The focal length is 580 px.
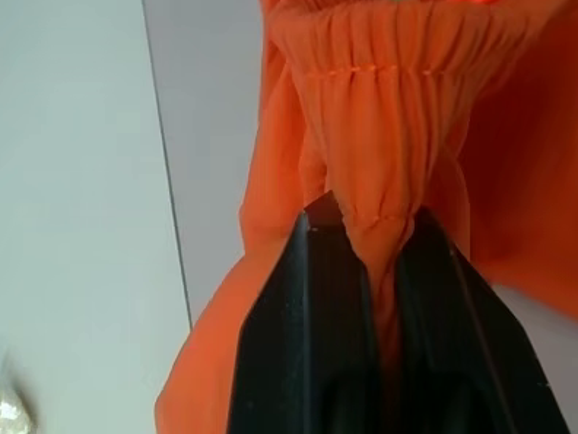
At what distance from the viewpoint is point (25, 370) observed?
0.377 meters

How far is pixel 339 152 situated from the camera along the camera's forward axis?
0.066m

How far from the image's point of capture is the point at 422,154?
0.065 m

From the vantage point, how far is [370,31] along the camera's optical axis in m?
0.061

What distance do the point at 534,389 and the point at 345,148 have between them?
0.109 ft

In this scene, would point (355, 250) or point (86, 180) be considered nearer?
point (355, 250)

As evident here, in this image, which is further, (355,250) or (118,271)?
(118,271)

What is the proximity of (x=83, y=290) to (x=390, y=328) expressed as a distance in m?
0.328

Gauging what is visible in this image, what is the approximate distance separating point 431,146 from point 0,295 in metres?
0.407

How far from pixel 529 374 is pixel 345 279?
2.2 cm

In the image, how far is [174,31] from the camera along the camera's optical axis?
1.212ft

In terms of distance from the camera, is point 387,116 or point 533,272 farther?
point 533,272

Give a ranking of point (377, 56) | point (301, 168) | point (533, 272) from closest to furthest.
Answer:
point (377, 56)
point (301, 168)
point (533, 272)

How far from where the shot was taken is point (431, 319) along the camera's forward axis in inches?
2.49

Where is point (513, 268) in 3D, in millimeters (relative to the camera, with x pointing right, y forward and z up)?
(84, 215, -19)

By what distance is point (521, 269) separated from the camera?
0.213m

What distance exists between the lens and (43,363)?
36.9 centimetres

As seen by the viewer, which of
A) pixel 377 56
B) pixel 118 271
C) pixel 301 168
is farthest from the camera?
pixel 118 271

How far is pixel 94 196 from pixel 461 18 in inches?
13.67

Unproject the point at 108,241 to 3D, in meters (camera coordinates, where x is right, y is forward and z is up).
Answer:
(-0.111, 0.361, -0.015)

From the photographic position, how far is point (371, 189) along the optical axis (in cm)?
6.6

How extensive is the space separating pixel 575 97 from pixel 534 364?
0.588 ft

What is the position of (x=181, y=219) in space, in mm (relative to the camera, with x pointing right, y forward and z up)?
(-61, 332, -1)
